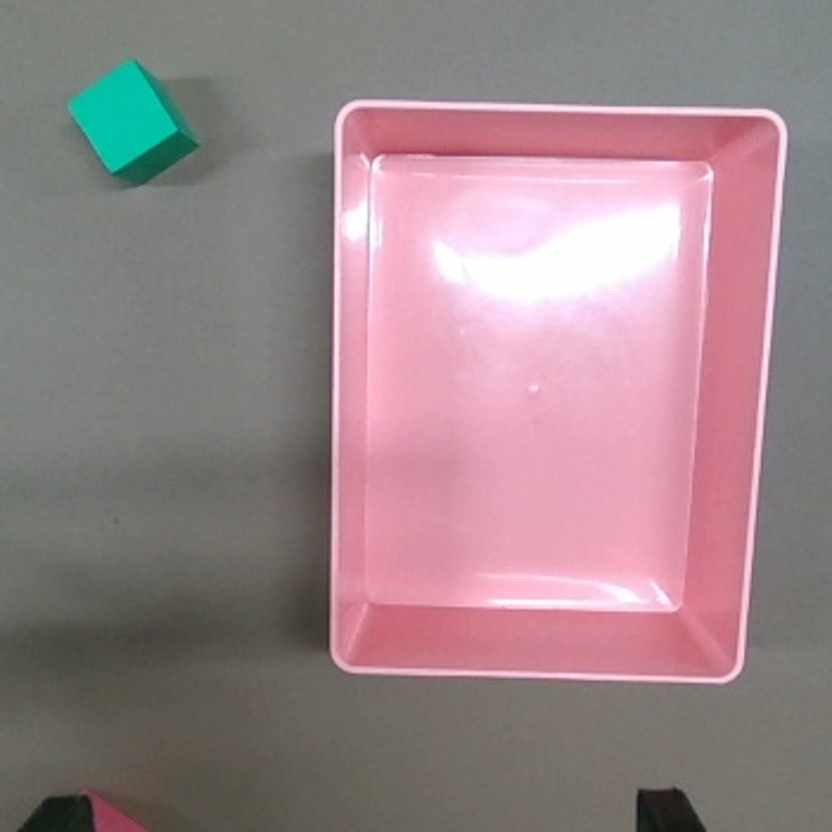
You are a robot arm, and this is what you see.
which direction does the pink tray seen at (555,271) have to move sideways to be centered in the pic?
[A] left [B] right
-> A
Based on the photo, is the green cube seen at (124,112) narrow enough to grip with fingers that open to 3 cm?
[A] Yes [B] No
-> B
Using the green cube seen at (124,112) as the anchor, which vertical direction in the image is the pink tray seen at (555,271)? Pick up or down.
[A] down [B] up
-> A
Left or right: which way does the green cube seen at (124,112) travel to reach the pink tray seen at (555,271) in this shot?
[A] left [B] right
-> B
